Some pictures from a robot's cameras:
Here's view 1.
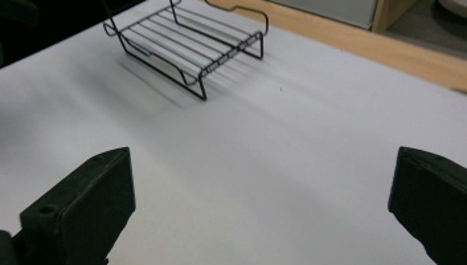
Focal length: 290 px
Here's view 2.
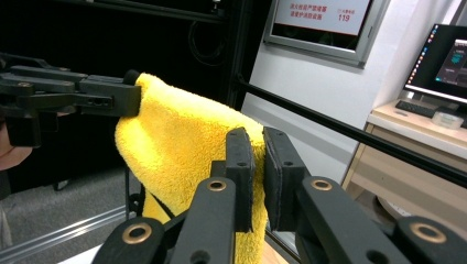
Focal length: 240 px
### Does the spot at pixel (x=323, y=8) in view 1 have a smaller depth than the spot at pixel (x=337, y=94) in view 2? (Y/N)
N.

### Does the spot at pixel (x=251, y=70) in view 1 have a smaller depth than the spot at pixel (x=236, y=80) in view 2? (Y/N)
Y.

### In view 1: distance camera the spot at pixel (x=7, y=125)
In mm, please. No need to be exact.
~370 mm.

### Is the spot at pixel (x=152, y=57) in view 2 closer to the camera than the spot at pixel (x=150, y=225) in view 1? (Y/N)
N.

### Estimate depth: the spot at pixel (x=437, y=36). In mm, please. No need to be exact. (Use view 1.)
~1408 mm.

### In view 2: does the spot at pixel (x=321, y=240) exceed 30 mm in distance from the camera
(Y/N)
Y.

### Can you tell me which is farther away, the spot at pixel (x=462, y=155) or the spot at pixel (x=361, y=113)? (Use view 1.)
The spot at pixel (x=361, y=113).

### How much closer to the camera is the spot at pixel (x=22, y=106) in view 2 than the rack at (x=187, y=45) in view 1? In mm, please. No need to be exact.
307 mm.

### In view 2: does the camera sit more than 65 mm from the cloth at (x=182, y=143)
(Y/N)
Y.

